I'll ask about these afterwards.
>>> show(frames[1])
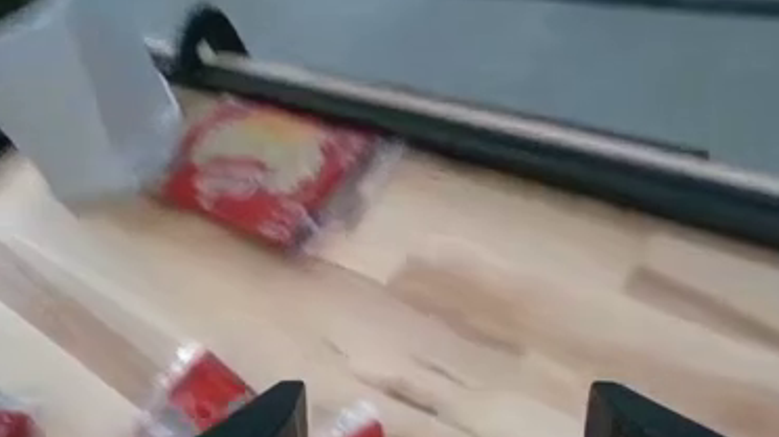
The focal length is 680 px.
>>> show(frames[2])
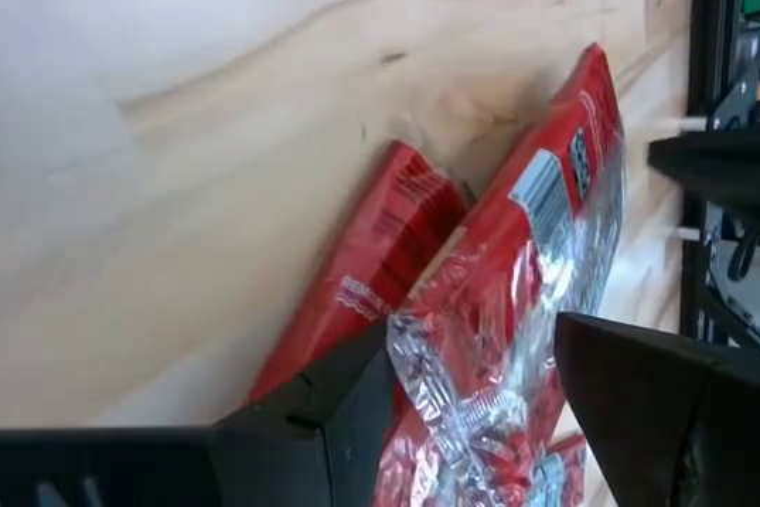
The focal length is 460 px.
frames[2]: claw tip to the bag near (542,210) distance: 2.7 in.
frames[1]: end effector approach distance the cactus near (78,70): 14.7 in.
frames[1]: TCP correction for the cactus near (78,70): Left: 8.5 in and up: 1.5 in.
